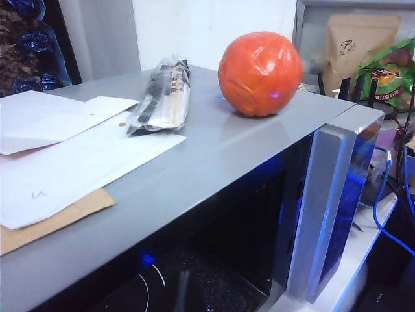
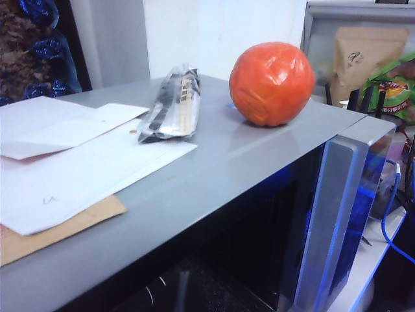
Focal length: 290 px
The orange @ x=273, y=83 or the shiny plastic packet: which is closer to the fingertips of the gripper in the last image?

the orange

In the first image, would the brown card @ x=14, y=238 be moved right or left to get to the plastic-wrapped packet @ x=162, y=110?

right

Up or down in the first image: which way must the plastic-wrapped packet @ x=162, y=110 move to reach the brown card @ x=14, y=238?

down

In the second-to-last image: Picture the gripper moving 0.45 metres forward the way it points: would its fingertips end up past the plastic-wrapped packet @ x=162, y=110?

yes

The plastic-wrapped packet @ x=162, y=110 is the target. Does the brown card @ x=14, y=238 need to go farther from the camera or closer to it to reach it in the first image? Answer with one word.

farther

